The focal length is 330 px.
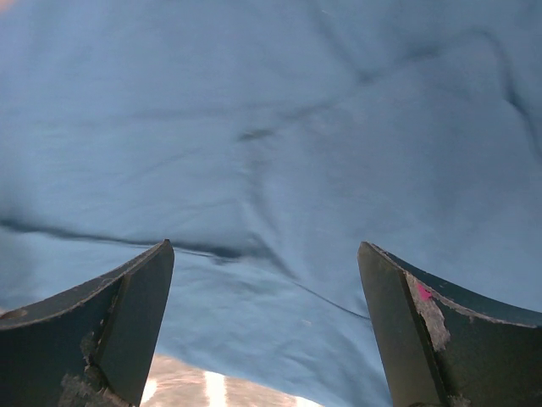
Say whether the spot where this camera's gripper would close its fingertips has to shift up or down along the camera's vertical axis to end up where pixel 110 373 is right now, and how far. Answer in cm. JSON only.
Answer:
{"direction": "down", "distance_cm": 2.6}

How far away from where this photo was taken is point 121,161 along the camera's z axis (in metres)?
0.31

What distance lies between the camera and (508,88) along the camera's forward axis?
0.19 m

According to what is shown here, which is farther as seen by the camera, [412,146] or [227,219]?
[227,219]

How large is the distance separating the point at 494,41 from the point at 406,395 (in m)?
0.19

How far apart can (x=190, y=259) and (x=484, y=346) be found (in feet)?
0.86

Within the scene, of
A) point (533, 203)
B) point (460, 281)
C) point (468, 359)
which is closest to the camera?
point (468, 359)

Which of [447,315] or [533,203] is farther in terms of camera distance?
[533,203]

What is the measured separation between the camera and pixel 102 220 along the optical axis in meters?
0.34

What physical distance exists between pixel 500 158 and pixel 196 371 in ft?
1.03

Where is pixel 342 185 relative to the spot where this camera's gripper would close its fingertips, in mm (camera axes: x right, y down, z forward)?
(54, -34, 85)

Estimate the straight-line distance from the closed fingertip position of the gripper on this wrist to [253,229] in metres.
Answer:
0.12

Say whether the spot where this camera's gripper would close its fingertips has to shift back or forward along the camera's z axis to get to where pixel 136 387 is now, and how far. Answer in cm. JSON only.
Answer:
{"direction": "back", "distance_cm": 4.1}

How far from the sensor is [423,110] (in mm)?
206

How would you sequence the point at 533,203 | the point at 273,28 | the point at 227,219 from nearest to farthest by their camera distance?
the point at 533,203
the point at 273,28
the point at 227,219

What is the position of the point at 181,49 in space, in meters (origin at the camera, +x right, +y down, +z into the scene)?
(-0.071, -0.125, 0.265)

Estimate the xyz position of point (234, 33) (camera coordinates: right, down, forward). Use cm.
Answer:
(-2.6, -12.8, 24.7)

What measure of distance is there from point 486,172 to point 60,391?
0.23 metres

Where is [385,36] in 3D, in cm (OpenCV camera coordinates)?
(7.3, -10.6, 20.7)

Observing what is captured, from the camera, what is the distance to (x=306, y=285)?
0.26 metres

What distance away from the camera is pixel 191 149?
277 millimetres

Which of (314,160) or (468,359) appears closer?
(468,359)

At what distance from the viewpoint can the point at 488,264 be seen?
0.21 m

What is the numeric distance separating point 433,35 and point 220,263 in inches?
8.91

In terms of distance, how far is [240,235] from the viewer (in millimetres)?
273

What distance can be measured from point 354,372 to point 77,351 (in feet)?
0.76

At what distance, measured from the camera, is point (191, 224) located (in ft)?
0.96
